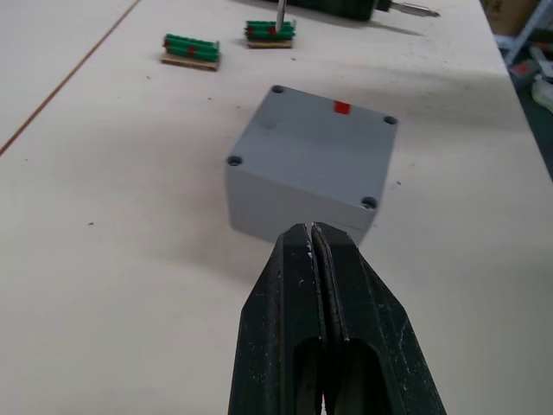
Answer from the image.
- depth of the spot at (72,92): 0.260 metres
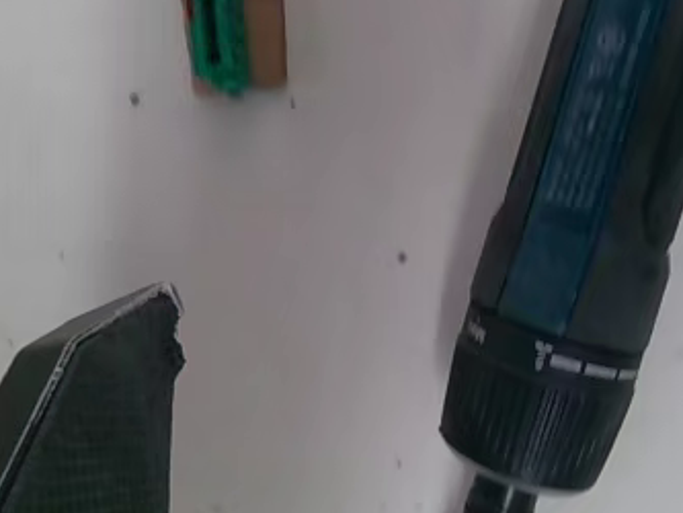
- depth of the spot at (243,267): 0.200 metres
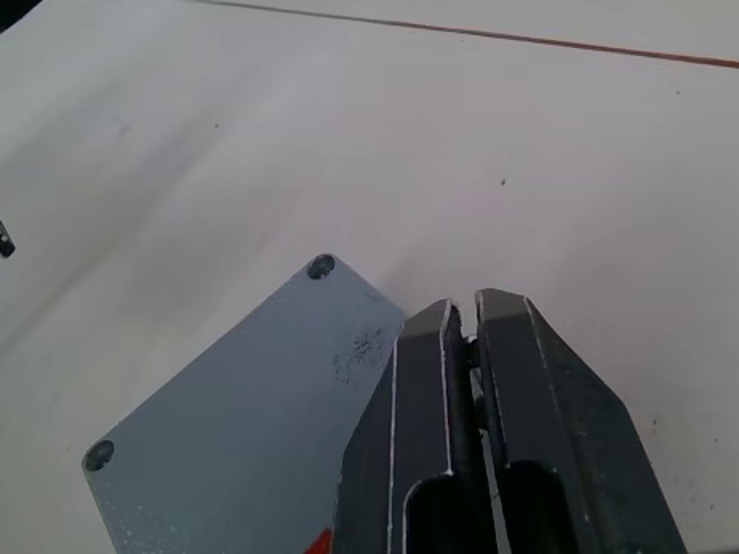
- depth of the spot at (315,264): 0.145 metres
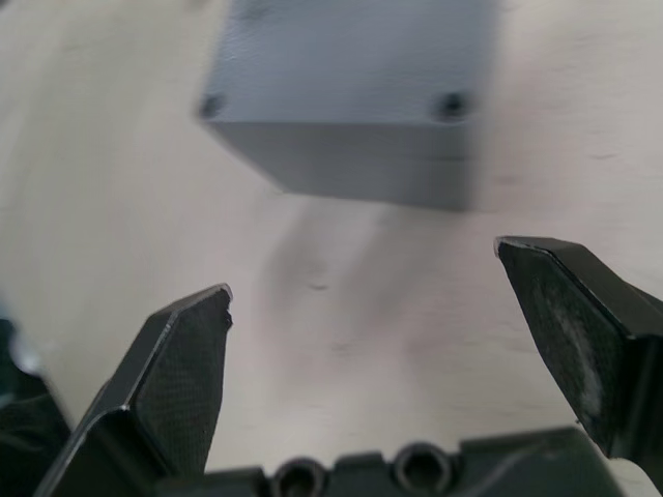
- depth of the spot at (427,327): 0.125 metres
